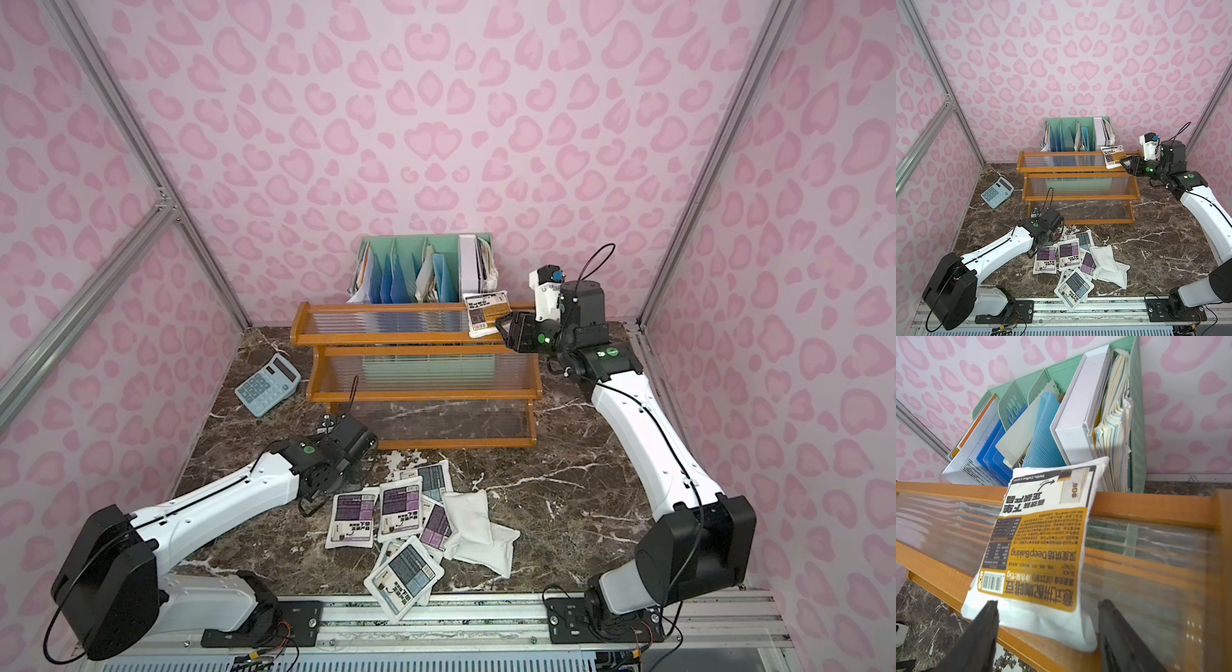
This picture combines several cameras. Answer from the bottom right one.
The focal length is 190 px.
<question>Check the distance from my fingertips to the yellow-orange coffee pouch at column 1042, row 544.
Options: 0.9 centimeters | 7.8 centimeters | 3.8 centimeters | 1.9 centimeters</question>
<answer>3.8 centimeters</answer>
